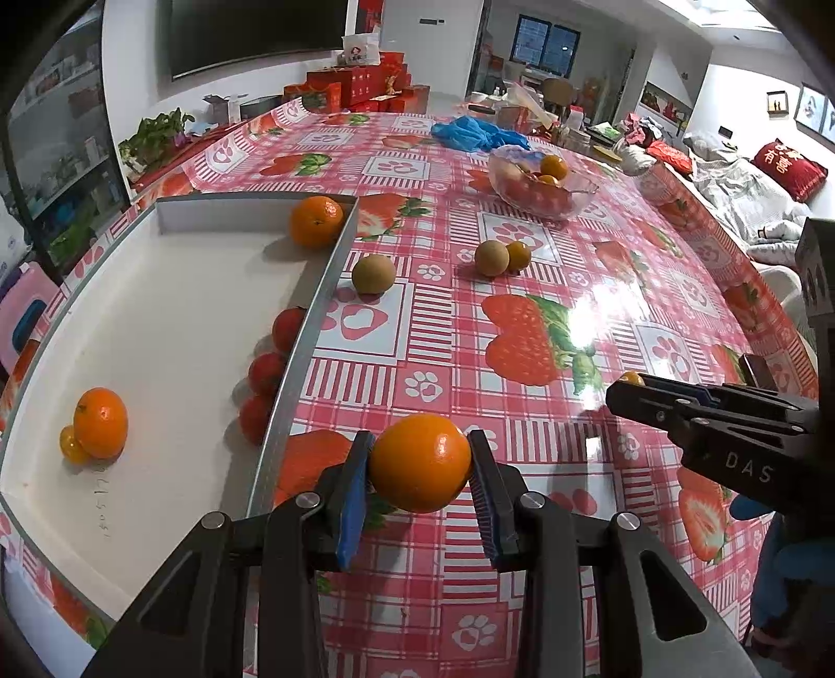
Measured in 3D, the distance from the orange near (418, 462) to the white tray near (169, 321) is 19.5cm.
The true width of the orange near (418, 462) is 3.4cm.
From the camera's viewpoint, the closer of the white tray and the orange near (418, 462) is the orange.
